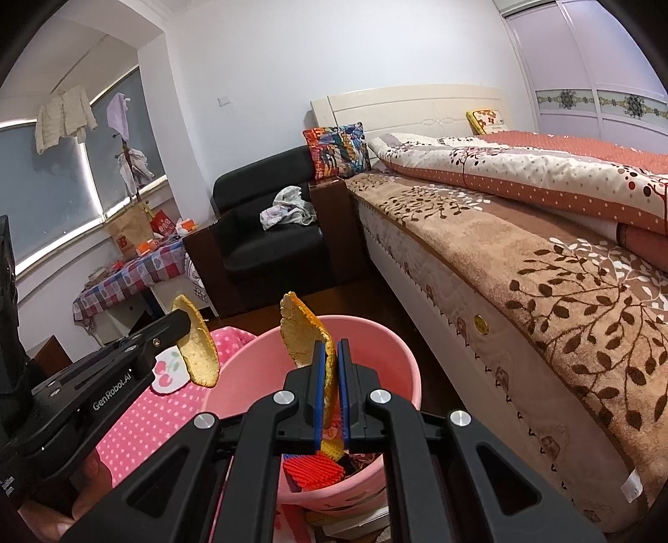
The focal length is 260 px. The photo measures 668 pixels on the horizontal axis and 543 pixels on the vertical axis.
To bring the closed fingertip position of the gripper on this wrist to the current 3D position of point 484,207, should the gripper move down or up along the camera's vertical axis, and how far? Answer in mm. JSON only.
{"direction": "up", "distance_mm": 222}

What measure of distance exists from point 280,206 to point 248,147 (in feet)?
2.286

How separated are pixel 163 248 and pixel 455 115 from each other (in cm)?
227.0

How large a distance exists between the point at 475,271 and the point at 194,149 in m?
1.977

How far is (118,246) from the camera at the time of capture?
1416 millimetres

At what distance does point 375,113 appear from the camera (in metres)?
1.519

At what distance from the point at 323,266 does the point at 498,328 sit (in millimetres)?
1054

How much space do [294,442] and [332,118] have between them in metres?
1.875

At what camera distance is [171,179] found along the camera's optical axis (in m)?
1.570

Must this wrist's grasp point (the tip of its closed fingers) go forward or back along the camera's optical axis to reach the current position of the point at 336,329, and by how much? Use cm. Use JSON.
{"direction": "forward", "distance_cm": 18.3}

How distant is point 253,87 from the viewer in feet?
4.730

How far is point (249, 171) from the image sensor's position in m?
1.592

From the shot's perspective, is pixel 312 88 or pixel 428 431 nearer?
pixel 428 431

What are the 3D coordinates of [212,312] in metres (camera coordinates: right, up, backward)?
(-0.767, -0.181, -1.520)

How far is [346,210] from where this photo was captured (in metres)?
1.226

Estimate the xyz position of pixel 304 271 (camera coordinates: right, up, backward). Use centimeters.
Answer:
(-14.5, 6.4, -133.6)

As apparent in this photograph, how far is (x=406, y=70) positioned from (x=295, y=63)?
0.869 m

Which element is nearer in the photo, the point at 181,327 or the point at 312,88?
the point at 181,327

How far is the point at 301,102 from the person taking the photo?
5.053ft

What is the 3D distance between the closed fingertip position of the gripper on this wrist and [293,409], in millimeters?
58

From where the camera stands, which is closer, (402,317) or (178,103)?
(402,317)

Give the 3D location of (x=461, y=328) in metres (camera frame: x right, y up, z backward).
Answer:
(0.270, -0.093, -0.483)

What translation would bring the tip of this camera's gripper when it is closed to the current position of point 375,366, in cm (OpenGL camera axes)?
(5.0, -6.2, -16.5)

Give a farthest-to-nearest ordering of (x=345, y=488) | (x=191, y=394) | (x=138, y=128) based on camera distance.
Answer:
(x=138, y=128) → (x=191, y=394) → (x=345, y=488)

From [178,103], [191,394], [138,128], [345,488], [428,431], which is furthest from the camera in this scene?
[138,128]

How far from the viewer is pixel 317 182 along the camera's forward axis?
1.402 m

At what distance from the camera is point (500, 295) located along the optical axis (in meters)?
0.314
